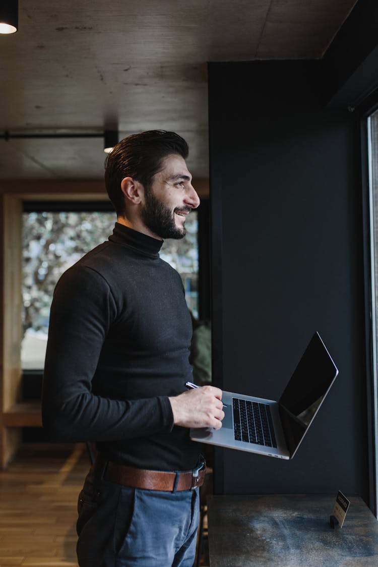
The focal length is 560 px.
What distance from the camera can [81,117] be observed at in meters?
3.21

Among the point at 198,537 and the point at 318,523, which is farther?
the point at 198,537

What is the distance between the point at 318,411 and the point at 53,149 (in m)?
2.76

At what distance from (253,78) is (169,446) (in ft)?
4.99

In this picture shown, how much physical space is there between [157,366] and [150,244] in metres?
0.33

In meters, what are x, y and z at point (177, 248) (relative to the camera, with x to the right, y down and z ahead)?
(-0.12, -0.36, 5.78)

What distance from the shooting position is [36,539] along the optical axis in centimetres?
351

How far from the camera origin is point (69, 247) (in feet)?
18.9

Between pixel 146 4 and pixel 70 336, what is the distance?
117cm

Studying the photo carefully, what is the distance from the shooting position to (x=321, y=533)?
175 centimetres

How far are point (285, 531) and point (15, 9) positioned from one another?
1754mm

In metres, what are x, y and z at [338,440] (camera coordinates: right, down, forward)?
(0.59, 0.62, 2.18)

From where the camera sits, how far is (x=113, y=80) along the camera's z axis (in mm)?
2547

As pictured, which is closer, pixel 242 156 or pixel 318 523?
pixel 318 523

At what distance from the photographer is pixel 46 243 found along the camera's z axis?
227 inches

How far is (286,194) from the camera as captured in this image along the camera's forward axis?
220 cm

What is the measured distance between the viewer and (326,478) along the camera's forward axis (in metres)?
2.16

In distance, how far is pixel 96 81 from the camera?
2557mm

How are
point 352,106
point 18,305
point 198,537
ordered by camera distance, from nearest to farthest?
point 352,106 < point 198,537 < point 18,305

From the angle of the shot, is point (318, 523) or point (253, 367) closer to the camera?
point (318, 523)

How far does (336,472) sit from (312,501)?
18 centimetres

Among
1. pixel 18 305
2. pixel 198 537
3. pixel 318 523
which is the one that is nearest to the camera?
pixel 318 523

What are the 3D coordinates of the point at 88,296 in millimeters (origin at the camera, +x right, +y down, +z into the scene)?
(-225, 29, 1244)
